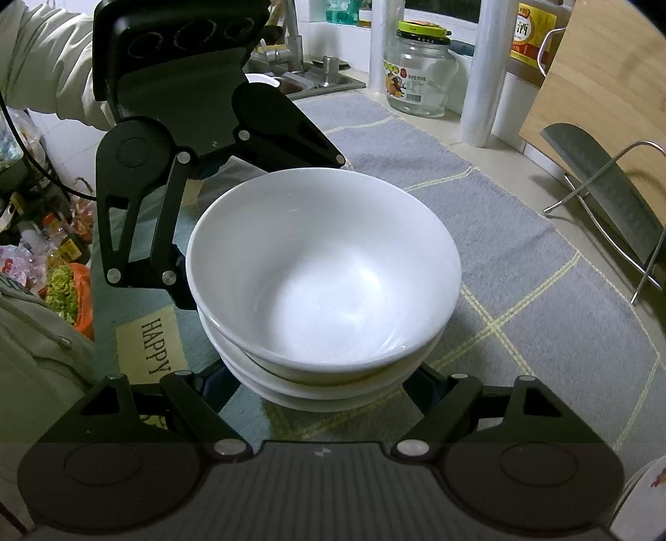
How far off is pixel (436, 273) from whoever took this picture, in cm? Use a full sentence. Relative to the camera, pixel (436, 273) sits at a depth of 11.7 centimetres.
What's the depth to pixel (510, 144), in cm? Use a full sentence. Pixel (510, 144) appears at a camera distance of 36.6 centimetres.
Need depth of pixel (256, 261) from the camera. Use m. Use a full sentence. The range from the camera to pixel (256, 261) is 0.139 metres.
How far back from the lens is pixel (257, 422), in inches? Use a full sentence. The z-distance from the camera to pixel (257, 422) is 6.3 inches.
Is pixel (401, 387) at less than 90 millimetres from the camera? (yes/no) No.
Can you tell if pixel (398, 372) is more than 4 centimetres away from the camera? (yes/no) Yes.
